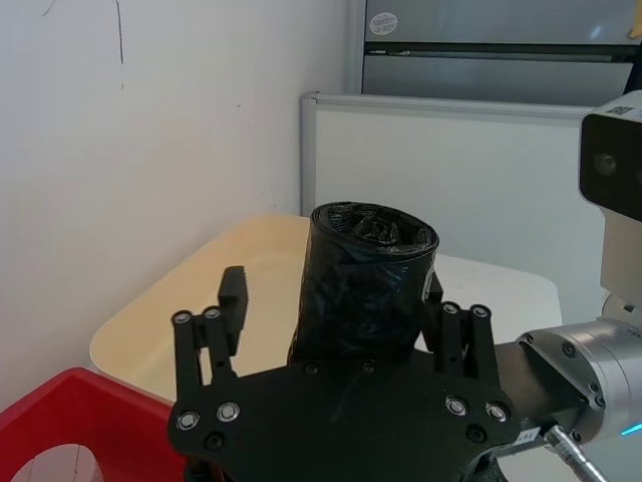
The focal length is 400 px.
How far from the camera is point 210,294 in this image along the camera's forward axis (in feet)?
1.892

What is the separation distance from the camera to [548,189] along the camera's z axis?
0.703 meters

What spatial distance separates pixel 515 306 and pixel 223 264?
1.504 ft

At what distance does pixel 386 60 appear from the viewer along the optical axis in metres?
0.877

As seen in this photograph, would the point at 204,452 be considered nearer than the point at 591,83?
Yes

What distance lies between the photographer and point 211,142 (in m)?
0.563

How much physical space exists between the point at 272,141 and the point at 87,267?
39.1cm

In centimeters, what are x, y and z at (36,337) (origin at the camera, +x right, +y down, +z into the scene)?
(-28.1, 9.4, 38.7)

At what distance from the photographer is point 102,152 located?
0.408 m

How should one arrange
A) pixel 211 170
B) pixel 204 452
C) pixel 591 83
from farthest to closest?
1. pixel 591 83
2. pixel 211 170
3. pixel 204 452

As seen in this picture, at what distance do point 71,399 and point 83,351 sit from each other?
0.113 m

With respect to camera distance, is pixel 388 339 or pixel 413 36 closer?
pixel 388 339

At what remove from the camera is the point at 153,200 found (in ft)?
1.617

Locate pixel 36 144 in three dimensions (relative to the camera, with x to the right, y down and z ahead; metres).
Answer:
(-0.250, -0.087, 0.345)

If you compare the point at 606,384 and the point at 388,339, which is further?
the point at 606,384

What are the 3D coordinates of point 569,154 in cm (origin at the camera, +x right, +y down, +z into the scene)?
(42.7, -15.2, 67.0)

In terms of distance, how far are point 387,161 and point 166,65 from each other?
44.6 cm

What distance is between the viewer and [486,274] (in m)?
0.685

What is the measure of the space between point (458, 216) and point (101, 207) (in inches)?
24.36

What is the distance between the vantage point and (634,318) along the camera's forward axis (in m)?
0.211

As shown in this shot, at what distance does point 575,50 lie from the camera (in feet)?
2.637

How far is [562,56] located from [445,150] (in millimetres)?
358

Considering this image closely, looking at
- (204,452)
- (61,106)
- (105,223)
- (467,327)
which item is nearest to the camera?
(204,452)
